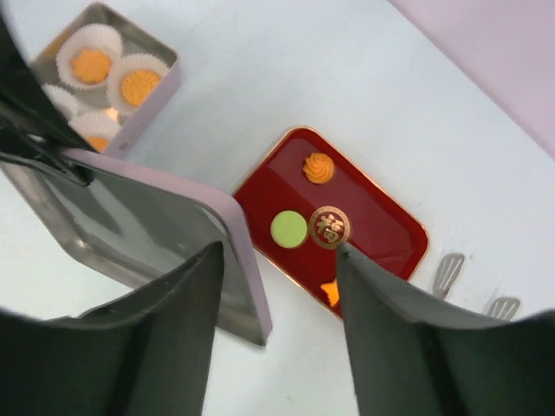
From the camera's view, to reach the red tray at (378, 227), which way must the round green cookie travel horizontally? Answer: Right.
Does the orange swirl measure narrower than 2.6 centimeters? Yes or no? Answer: No.
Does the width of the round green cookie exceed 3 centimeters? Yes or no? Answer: Yes.
